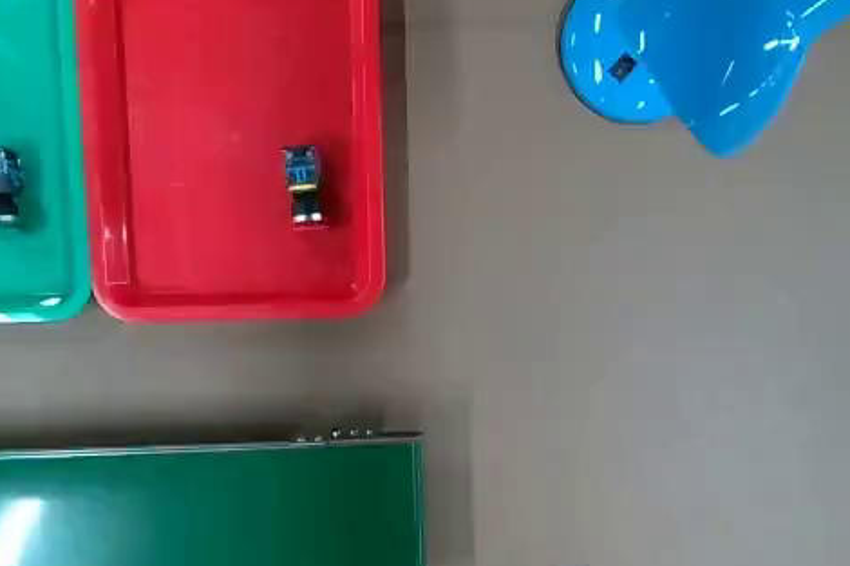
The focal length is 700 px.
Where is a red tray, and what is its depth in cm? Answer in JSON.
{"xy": [228, 44], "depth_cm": 63.1}
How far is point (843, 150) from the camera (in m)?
0.640
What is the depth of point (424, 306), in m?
0.656
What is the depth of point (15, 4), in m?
0.628
